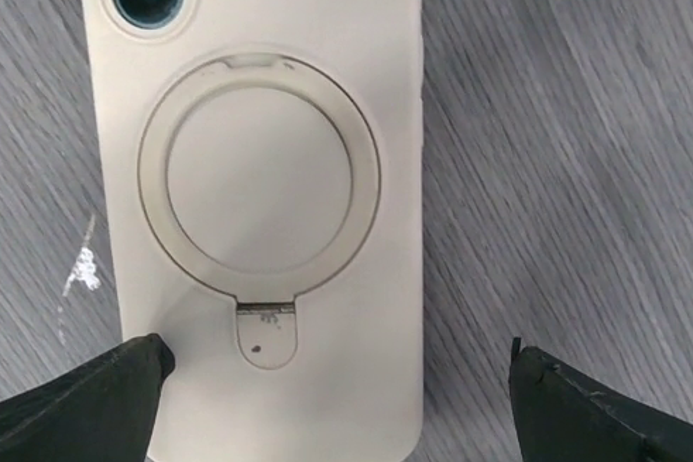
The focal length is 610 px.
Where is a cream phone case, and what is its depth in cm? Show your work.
Position in the image: (258, 72)
Opposite edges: (107, 207), (419, 207)
Size in the image = 419 - 107 = 312 px
Actual size ~ 7.4 cm
Distance from the camera = focal length * actual size / size in the image = 610 * 7.4 / 312 = 14.5 cm
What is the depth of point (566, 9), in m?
0.14
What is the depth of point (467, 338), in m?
0.16
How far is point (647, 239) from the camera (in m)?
0.15
